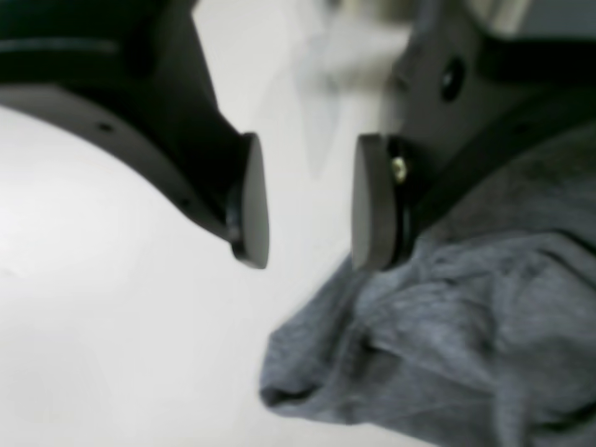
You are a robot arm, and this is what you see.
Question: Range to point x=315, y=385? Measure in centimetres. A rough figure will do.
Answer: 19 centimetres

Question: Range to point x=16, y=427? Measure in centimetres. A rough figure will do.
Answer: 18 centimetres

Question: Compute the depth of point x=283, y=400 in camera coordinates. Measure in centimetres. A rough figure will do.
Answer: 19 centimetres

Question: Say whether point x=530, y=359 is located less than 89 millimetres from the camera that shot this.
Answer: nope

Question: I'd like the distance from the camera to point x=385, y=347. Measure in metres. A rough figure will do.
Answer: 0.19 metres

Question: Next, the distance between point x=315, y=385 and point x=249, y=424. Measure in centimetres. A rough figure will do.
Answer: 4 centimetres

